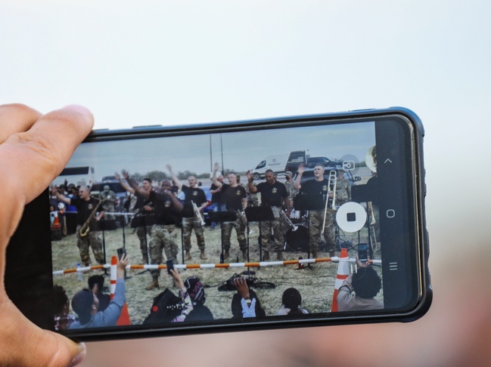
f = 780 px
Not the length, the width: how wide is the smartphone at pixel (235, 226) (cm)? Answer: 7.8cm
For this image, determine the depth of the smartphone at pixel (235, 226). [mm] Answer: 291mm
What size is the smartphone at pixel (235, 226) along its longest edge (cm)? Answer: 15.6cm
